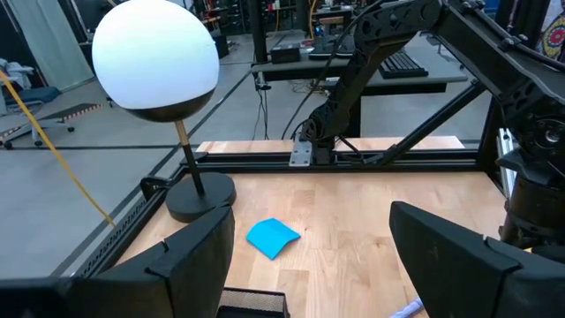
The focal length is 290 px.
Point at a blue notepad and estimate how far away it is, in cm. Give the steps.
Location: (269, 235)
Edge pixels: (260, 251), (283, 223)
Size in pixels = √((283 − 260)² + (251 − 223)²) = 36 px
True size ≈ 7.0 cm
Depth = focal length × true size / size in pixels = 290 × 7.0 / 36 = 56.4 cm
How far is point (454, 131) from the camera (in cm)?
267.3
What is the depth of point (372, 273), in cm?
45.3
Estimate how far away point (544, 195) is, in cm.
28.5
